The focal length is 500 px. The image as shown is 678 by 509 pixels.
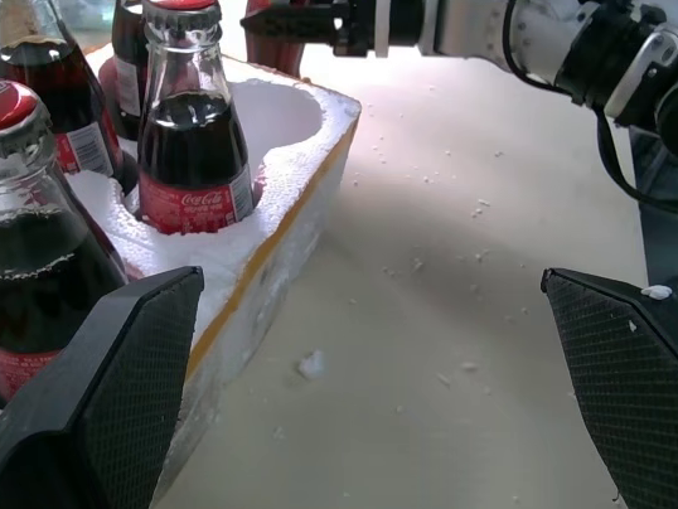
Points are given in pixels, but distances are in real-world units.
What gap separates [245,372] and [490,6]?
28.5 cm

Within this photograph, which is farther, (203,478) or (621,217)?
(621,217)

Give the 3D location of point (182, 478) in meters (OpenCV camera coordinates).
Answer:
(-0.072, 0.102, 0.225)

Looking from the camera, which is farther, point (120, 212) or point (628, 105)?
point (628, 105)

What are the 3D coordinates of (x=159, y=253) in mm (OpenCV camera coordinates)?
(-72, 0, 198)

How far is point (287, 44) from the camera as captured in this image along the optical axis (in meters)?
0.387

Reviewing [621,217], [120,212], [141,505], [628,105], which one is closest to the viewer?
[141,505]

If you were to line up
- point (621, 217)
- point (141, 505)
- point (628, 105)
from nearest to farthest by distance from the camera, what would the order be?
point (141, 505) < point (628, 105) < point (621, 217)

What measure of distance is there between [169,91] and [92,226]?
0.076 metres

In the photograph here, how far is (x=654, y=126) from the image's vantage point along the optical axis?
313mm

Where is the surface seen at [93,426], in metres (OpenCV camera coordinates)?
(-0.030, 0.021, 0.059)

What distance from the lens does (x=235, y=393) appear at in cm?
25.9

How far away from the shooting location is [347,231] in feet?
1.177

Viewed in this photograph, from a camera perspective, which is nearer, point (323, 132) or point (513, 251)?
point (323, 132)

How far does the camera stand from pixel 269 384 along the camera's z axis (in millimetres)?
266

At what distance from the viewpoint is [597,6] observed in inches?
12.37

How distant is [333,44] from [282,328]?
0.711ft

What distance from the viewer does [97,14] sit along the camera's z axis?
0.481m

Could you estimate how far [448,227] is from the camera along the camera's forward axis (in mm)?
381

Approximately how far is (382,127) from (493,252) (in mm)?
171

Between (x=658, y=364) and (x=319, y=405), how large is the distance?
211 mm

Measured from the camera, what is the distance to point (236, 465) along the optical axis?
0.767 feet

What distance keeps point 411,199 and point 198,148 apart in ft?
0.728
